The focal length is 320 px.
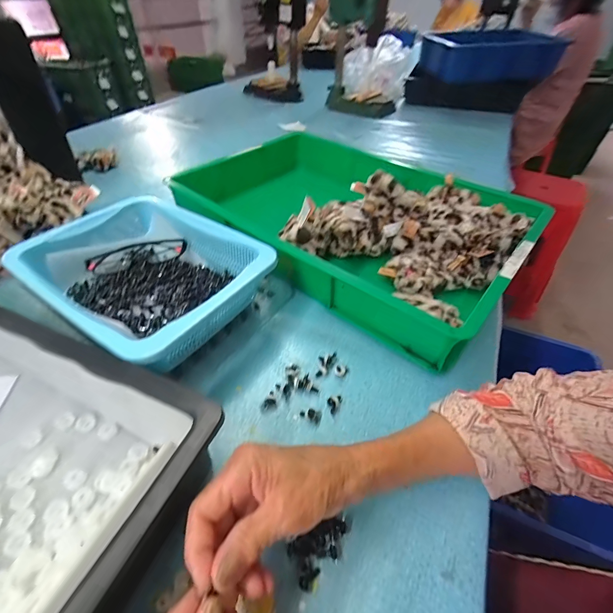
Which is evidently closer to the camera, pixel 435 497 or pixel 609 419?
pixel 609 419

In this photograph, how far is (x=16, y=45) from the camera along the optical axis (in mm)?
508

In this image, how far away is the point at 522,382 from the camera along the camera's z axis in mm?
295

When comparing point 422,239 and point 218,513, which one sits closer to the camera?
point 218,513

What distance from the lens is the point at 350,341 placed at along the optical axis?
1.381 ft

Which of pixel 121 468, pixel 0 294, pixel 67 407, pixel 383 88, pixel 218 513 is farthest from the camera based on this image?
pixel 383 88

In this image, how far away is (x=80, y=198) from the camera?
545mm

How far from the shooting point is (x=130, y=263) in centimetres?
46.0

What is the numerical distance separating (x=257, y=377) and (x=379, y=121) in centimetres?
107.5

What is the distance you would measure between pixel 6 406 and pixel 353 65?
148.4 cm

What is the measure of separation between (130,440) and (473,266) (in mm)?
481

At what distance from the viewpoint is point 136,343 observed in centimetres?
29.3

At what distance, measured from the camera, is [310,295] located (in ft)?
1.555

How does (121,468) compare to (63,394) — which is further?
(63,394)

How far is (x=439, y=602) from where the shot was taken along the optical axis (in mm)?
237

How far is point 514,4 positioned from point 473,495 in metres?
2.451

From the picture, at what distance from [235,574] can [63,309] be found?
0.943ft

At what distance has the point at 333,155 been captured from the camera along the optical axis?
2.290 ft

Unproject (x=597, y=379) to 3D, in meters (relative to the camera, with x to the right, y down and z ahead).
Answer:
(0.232, 0.058, 0.256)

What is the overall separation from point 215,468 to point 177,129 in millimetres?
1107

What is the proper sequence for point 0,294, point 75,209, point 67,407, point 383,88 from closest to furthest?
1. point 67,407
2. point 0,294
3. point 75,209
4. point 383,88

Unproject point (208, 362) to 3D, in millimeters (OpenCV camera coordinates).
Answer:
(-120, 68, 392)

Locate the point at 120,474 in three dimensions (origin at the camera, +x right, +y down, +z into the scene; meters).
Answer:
(-0.167, 0.151, 0.289)
